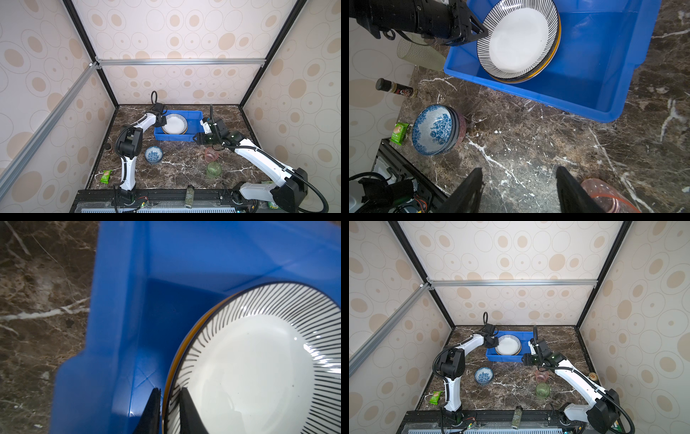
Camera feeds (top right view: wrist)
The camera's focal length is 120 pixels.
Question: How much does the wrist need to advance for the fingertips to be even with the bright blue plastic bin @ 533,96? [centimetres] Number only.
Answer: 11.8

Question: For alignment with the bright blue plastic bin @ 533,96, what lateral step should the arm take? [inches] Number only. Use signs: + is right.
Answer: +1.0

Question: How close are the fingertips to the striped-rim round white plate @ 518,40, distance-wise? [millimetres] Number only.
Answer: 297

